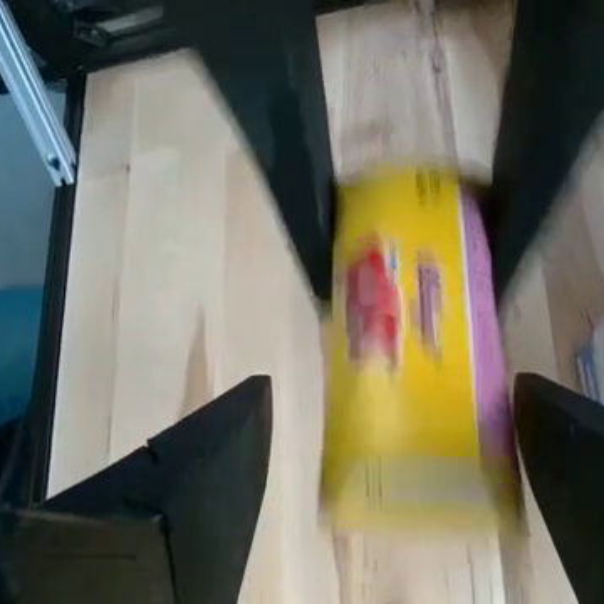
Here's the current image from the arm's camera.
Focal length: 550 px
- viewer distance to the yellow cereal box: 89 mm
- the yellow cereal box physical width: 32 mm
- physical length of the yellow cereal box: 69 mm
